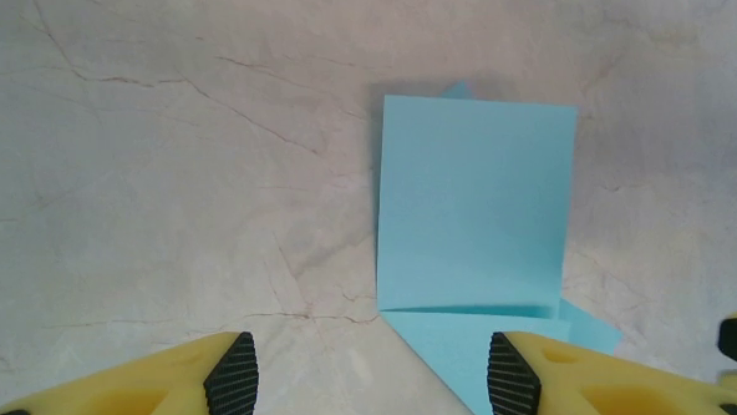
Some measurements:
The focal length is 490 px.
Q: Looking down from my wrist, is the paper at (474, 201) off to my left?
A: Nope.
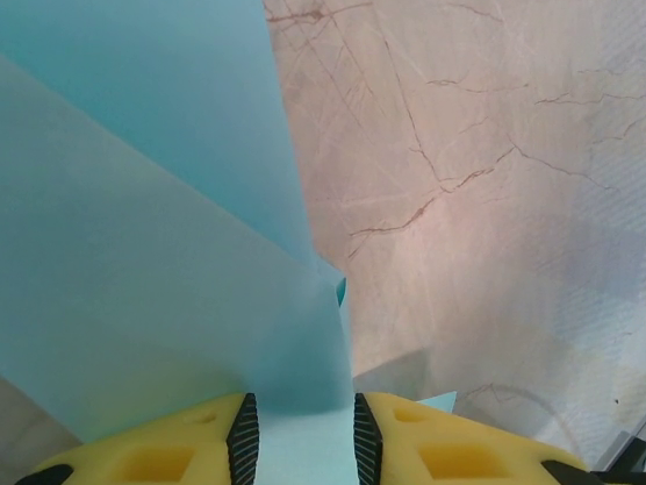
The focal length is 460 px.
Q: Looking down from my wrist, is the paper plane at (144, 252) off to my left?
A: Yep.
